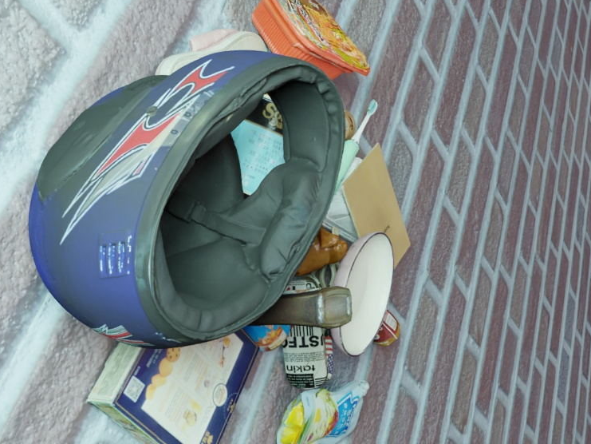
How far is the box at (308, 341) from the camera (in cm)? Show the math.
Opposite edges: (304, 275), (308, 388)
True size ≈ 17.0 cm
Apparent size = √((308 - 304)² + (388 - 275)²) = 113 px
Focal length ≈ 730 px
Depth = focal length · true size / apparent size = 730 · 17.0 / 113 = 109.8 cm
